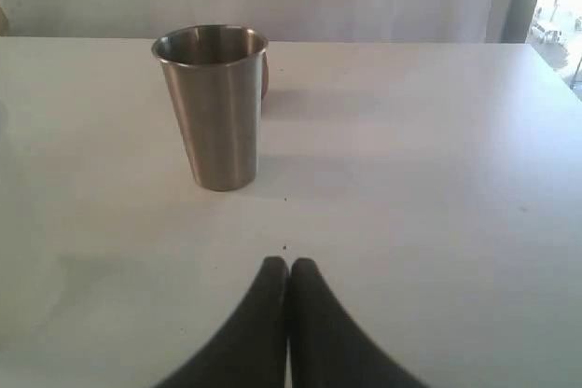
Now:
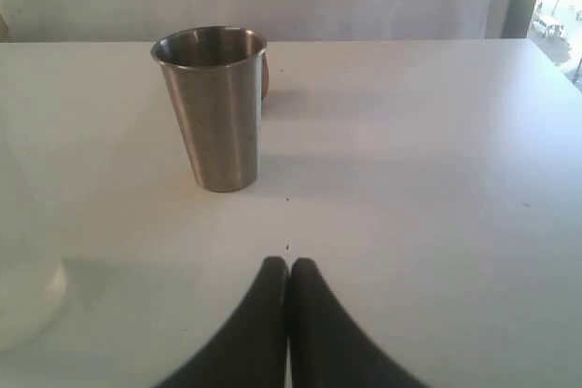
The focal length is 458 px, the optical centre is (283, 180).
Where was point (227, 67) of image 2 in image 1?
[227, 66]
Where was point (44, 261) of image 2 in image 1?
[40, 257]
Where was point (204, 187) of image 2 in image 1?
[202, 185]
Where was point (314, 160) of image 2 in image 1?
[313, 161]
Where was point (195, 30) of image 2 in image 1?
[196, 28]
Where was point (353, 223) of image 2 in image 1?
[350, 224]
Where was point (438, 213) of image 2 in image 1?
[436, 216]
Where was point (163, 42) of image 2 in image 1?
[164, 39]
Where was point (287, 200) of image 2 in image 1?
[285, 200]
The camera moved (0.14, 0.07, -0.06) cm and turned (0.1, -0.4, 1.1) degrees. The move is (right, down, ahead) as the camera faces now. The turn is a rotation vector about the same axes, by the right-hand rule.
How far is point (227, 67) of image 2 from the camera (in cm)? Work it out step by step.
Same point in image 1: (227, 66)
Lens distortion: small
Corrected for the turn = (227, 66) rotated by (-0.1, 0.4, -1.1) degrees = (228, 68)
Disparity in x = 228 − 227 = 1 px, too small to triangulate
Depth ≈ 32.3 cm
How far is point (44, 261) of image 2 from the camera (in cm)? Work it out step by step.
Same point in image 1: (40, 257)
Lens distortion: small
Corrected for the turn = (40, 257) rotated by (-0.1, 0.4, -1.1) degrees = (46, 262)
Disparity in x = 46 − 44 = 2 px, too small to triangulate
Depth ≈ 34.7 cm
